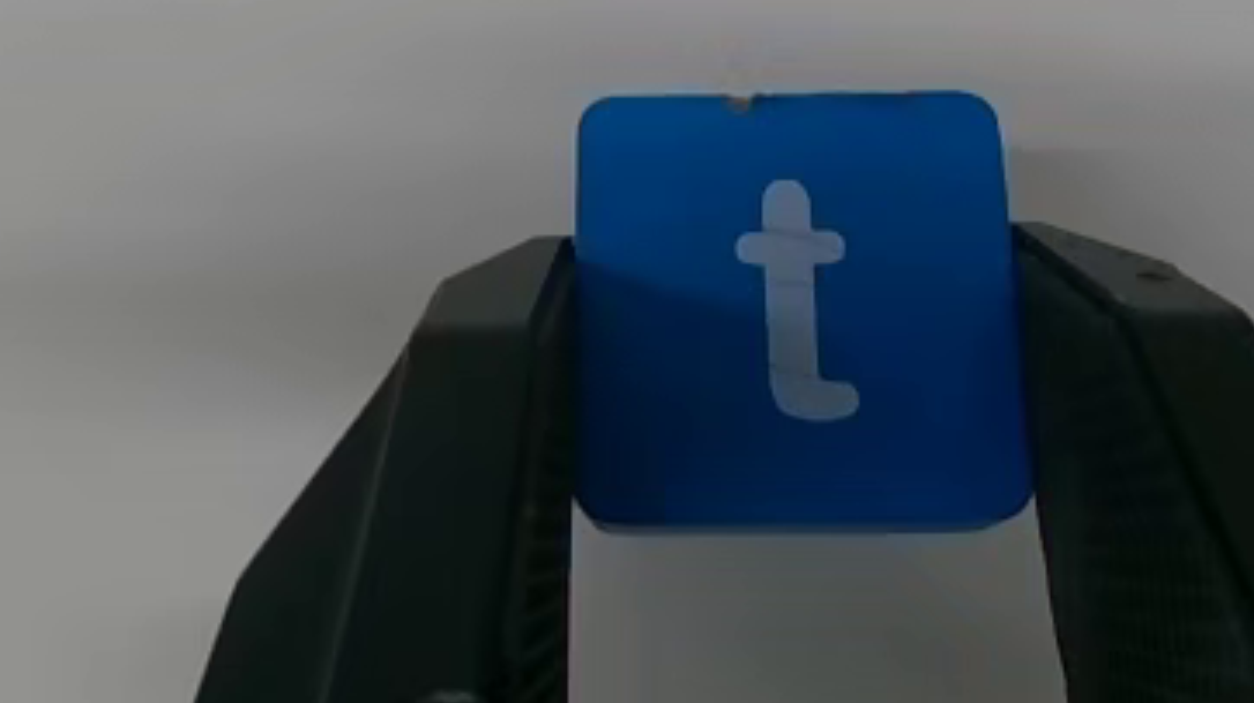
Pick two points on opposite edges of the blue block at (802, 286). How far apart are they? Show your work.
Physical span ≈ 3.0 cm
Opposite edges: (799, 99), (806, 528)
Span in the image = √((806 - 799)² + (528 - 99)²) = 429 px
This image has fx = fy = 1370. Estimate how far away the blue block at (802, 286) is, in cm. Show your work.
Distance = focal length · physical span / span in the image = 1370 · 3.0 / 429 = 9.6 cm
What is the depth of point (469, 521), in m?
0.07
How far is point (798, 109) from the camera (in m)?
0.10
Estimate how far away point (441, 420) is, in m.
0.07
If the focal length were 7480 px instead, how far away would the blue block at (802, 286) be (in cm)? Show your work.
Distance = focal length · physical span / span in the image = 7480 · 3.0 / 429 = 52.3 cm
